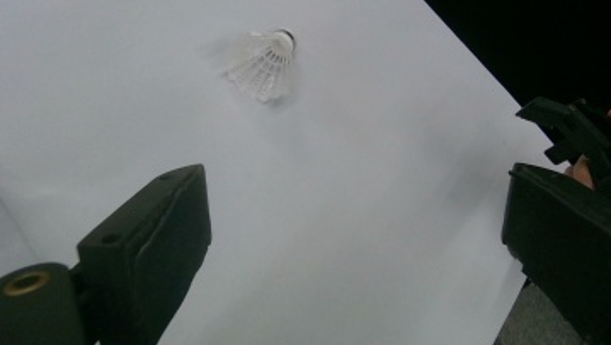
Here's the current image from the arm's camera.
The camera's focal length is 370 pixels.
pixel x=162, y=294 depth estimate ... 0.076 m
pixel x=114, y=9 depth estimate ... 0.318 m
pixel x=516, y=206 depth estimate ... 0.085 m
